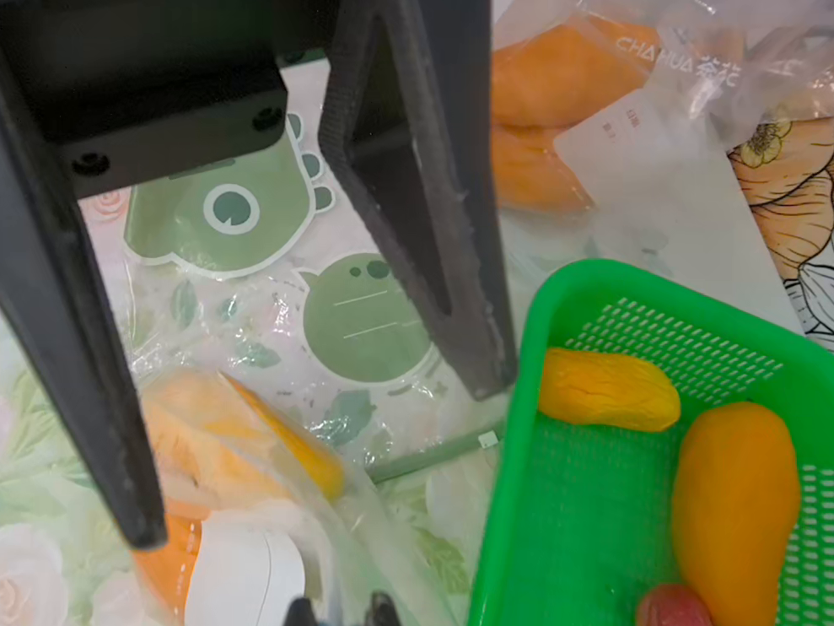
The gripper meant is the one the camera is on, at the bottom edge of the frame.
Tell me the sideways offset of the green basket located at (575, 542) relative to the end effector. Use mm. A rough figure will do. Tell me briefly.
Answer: 172 millimetres right.
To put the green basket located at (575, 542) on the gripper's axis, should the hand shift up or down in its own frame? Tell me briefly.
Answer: Shift down.
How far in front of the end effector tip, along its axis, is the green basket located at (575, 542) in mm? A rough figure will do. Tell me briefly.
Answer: I'd say 236 millimetres.
